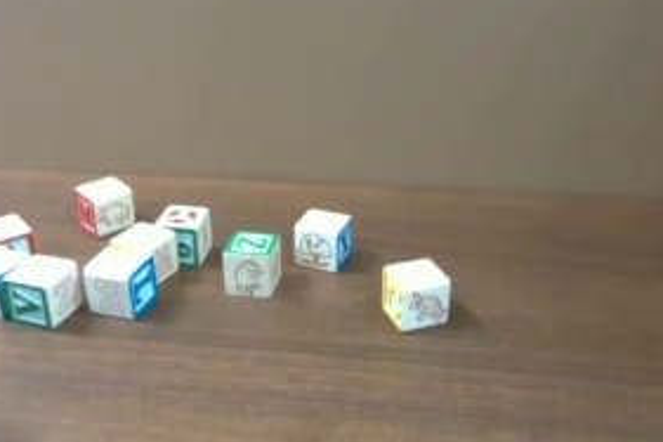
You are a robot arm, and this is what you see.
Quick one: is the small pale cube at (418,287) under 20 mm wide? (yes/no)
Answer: no
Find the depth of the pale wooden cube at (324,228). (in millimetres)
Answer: Approximately 503 mm.
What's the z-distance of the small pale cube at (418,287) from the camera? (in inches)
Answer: It's 17.4 in away.
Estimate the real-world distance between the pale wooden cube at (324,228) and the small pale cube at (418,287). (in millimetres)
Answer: Estimated: 90 mm.
